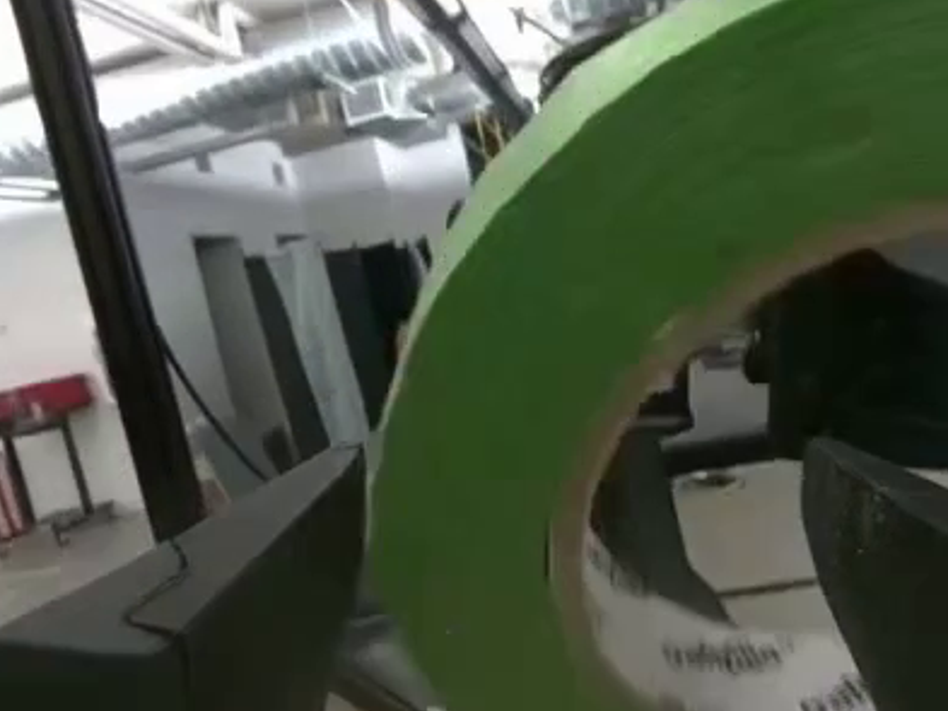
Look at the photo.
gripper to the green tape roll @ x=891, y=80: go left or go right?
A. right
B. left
A. right
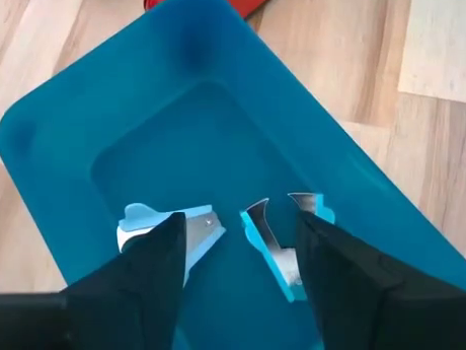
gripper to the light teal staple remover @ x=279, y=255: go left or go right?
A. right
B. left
A. right
